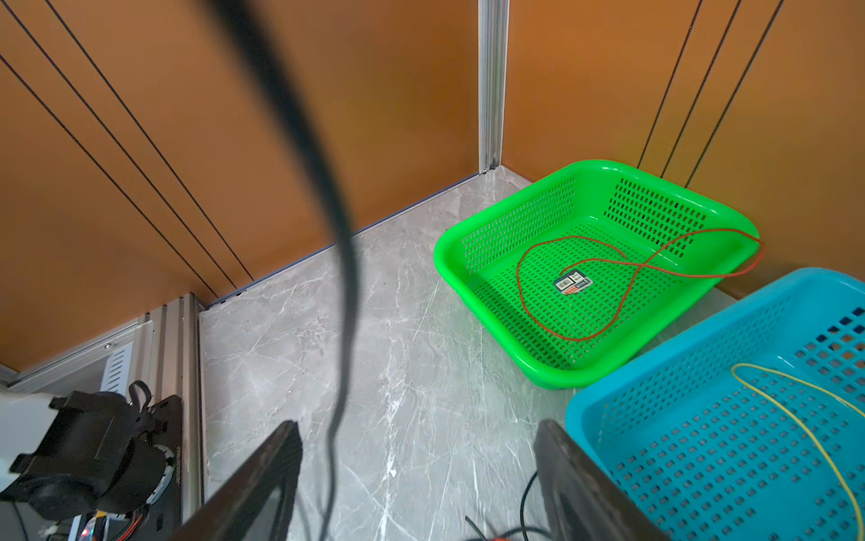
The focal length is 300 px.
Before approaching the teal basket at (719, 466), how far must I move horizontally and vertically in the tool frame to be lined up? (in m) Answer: Right: 0.298 m, down: 0.220 m.
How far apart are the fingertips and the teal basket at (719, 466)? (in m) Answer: Approx. 0.393 m.
